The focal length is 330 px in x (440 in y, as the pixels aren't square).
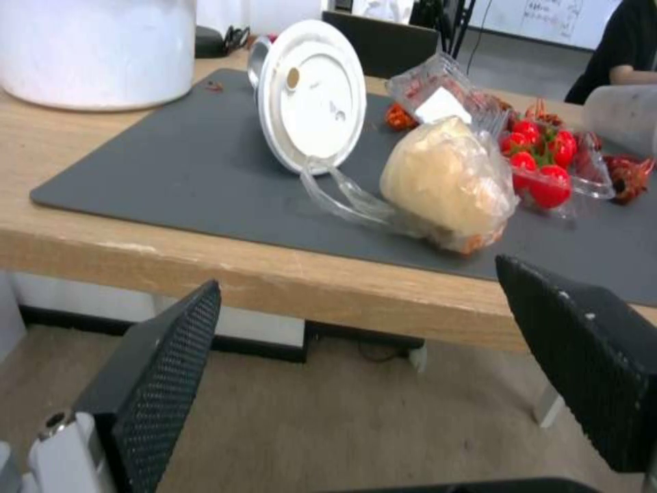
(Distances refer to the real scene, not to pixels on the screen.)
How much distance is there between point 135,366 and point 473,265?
0.199m

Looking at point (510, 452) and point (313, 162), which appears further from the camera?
point (510, 452)

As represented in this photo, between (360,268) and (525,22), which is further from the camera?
(525,22)

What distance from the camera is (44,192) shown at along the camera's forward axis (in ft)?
0.706

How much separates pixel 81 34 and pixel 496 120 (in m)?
0.429

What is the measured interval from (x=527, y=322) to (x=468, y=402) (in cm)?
114.0

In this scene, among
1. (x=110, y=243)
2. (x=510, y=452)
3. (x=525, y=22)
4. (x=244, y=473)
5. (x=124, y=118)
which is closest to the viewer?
(x=110, y=243)

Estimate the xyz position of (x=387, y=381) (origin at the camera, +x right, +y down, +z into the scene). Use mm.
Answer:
(197, 329, 1104)

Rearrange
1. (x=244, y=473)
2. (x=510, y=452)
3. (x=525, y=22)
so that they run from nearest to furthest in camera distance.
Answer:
(x=244, y=473) < (x=510, y=452) < (x=525, y=22)

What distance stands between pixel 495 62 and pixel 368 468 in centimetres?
254.5

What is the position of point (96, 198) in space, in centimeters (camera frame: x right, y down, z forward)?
(-15.3, -2.5, 21.9)

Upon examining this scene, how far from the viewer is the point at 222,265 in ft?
0.619

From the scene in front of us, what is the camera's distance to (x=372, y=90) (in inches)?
23.01

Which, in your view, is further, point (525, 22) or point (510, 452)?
point (525, 22)

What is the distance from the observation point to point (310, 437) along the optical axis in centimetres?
93.0

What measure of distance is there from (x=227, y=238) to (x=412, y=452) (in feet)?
3.002

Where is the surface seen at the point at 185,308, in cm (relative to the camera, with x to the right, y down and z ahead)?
(-4.0, 1.2, 9.4)

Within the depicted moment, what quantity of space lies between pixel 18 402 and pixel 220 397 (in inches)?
21.97

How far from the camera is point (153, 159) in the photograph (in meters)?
0.271

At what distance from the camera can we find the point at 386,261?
209 millimetres

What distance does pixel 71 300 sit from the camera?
1072 mm

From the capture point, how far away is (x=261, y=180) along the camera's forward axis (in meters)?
0.267

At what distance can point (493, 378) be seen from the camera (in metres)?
1.184
